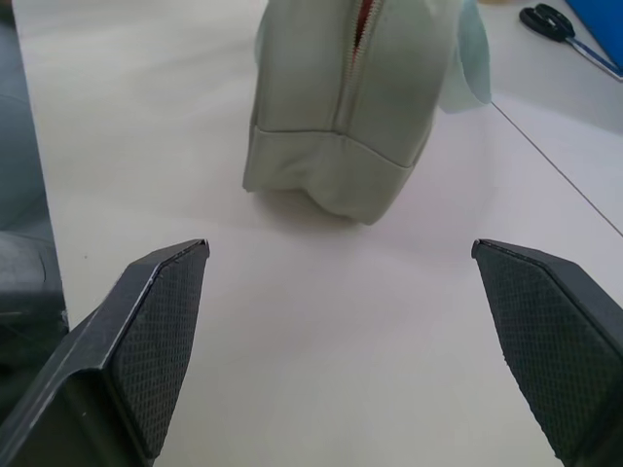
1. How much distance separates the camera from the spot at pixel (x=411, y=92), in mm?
About 187 mm
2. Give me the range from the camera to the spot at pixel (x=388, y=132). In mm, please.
About 205 mm
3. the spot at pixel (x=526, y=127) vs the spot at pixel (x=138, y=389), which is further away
The spot at pixel (x=526, y=127)
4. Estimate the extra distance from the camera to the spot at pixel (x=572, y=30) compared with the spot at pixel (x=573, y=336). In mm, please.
About 420 mm
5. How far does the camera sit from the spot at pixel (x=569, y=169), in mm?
About 344 mm
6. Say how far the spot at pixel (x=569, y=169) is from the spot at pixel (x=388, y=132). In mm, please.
About 239 mm
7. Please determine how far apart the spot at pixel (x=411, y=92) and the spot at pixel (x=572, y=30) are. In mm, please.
About 456 mm
